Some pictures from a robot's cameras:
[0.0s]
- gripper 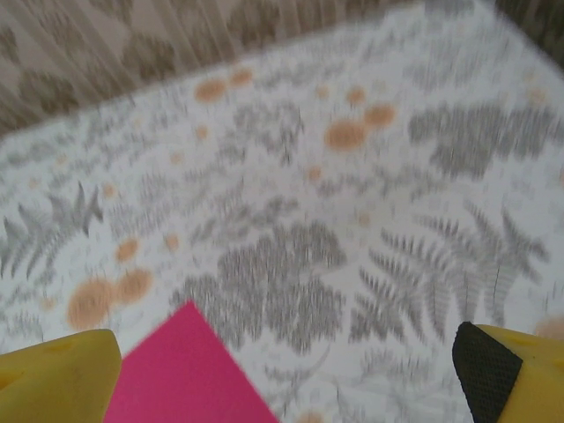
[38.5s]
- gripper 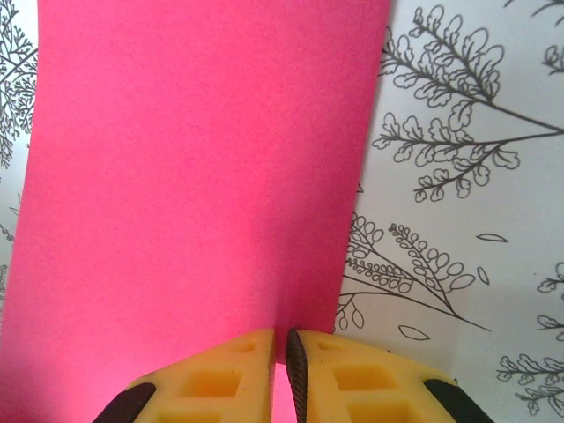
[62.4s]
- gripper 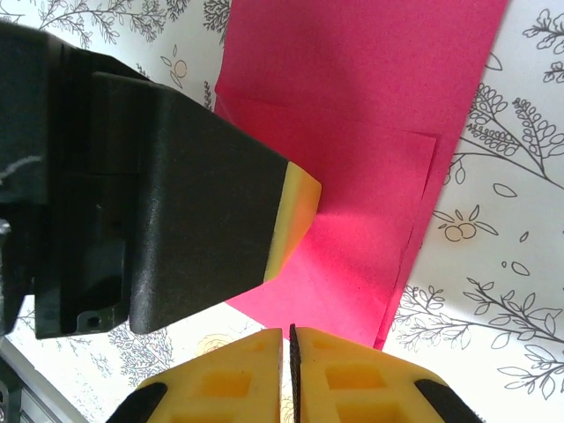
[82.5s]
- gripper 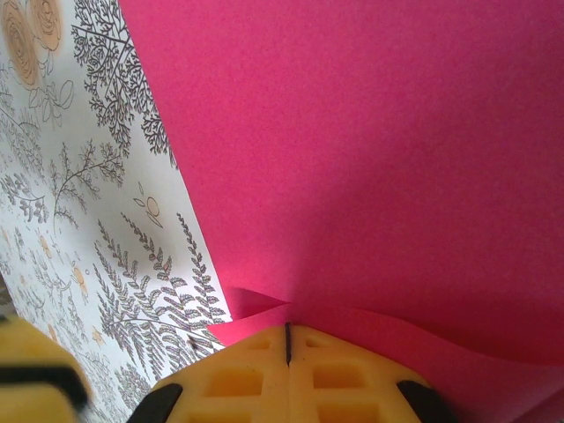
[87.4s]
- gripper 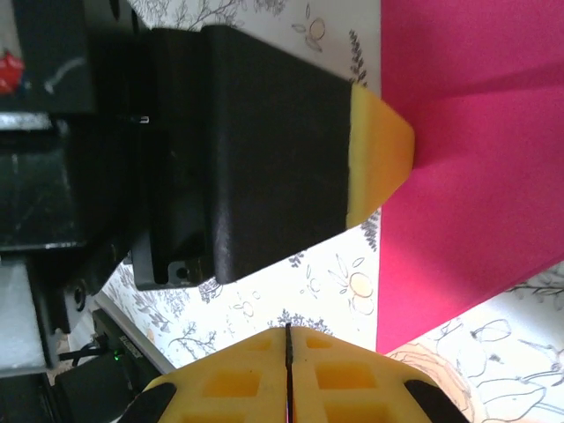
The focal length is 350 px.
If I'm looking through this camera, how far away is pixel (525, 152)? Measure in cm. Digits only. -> 9
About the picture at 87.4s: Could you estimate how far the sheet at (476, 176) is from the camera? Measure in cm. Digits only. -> 10
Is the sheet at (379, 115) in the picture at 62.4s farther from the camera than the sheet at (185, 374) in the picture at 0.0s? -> No
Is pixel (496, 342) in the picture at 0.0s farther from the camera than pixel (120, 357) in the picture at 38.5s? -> No
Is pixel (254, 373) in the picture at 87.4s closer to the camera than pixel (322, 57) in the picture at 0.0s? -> Yes
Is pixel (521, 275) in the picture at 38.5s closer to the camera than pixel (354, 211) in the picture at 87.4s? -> Yes
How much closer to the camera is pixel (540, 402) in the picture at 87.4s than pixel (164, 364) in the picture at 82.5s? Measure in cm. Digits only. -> 6
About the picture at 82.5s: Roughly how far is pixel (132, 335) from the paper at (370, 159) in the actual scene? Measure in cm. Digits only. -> 17
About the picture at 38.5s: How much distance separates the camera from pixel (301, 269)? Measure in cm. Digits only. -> 8
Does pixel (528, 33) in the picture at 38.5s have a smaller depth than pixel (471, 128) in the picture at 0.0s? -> Yes
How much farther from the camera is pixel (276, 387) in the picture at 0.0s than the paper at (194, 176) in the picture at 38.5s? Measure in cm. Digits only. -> 15
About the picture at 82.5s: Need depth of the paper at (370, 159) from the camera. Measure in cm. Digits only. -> 6
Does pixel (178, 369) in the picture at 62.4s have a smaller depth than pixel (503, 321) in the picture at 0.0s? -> Yes
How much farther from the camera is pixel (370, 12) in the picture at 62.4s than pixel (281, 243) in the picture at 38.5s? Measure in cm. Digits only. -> 3
